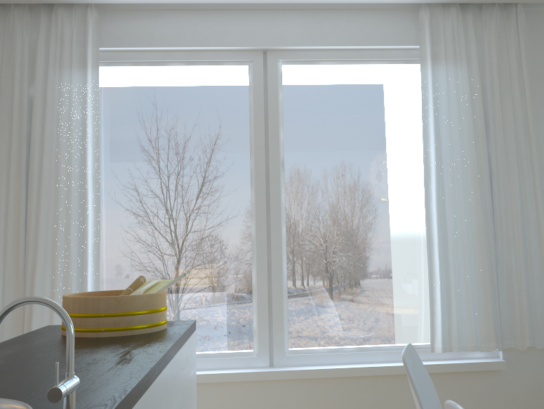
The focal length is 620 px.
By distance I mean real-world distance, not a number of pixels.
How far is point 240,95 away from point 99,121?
854mm

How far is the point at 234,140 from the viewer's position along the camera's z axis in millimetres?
3827

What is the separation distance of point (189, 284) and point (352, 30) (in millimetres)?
1846

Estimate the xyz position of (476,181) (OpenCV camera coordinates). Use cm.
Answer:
(122, -13, 363)

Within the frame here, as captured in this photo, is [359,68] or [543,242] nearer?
[543,242]

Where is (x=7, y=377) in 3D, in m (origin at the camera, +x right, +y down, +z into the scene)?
(-0.63, 0.41, 1.54)

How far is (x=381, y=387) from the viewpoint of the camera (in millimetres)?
3646

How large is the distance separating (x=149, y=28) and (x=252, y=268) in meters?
1.58

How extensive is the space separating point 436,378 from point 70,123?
259cm

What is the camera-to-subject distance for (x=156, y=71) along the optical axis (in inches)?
151

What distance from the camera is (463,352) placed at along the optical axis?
3726 mm

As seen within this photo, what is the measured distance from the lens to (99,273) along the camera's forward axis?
11.9ft

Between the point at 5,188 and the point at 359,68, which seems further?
the point at 359,68

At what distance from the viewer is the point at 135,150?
3.81 metres

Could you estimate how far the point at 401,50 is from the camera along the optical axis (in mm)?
3850

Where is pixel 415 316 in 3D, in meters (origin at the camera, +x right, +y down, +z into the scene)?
(0.87, 0.68, 3.77)

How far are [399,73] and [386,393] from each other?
1.94 metres

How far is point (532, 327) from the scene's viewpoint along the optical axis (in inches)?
141

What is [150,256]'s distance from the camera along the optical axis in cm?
377

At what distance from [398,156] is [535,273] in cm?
106
